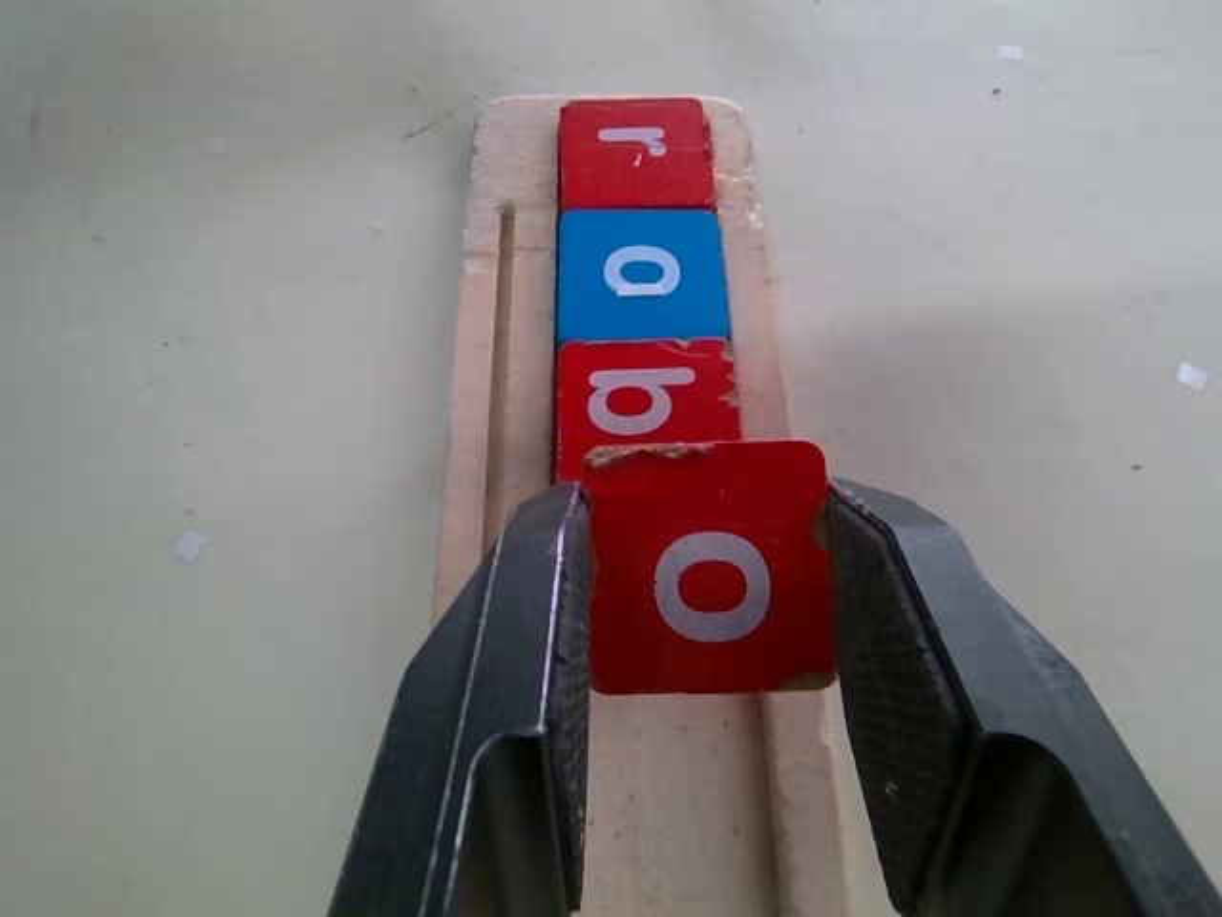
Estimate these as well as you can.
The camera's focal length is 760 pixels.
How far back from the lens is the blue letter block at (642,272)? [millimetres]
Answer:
146 millimetres
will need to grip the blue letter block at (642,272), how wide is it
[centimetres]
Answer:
3.2 centimetres
